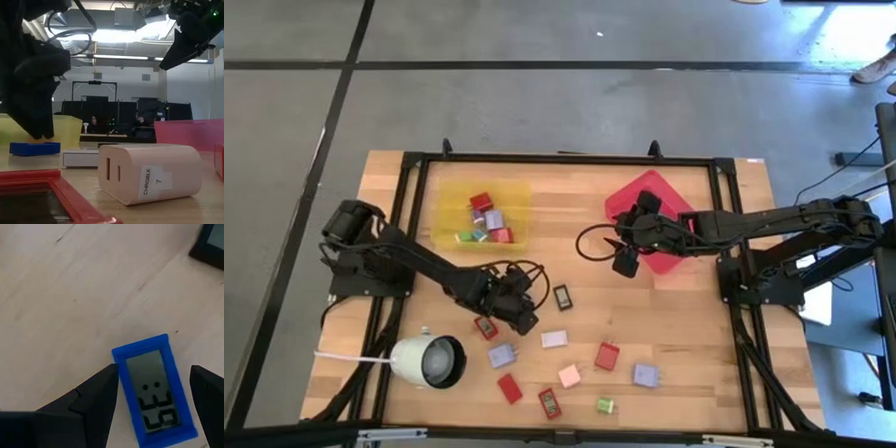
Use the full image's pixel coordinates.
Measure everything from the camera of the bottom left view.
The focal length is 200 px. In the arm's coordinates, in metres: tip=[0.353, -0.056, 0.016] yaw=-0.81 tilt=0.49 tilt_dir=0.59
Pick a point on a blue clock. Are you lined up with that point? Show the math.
Blue clock: pixel (153, 390)
Going straight down, the gripper lands at: (150, 372)
Error right in the picture ≈ 0.001 m
Error up in the picture ≈ -0.011 m
Picture right, in the arm's axes = (cos(yaw), sin(yaw)) = (cos(-0.81), sin(-0.81)) = (0.689, -0.724)
Picture up, in the arm's axes = (-sin(yaw), cos(yaw)) = (0.724, 0.689)
Move = error right · picture right + error up · picture up = 0.001 · (0.689, -0.724) + (-0.011) · (0.724, 0.689) = (-0.007, -0.008) m
Goal = tip + move = (0.353, -0.056) + (-0.007, -0.008) = (0.346, -0.064) m
Length of the move = √((-0.007)² + (-0.008)²) = 0.011 m
Lined up (within 0.02 m)? 0.011 < 0.02, so yes
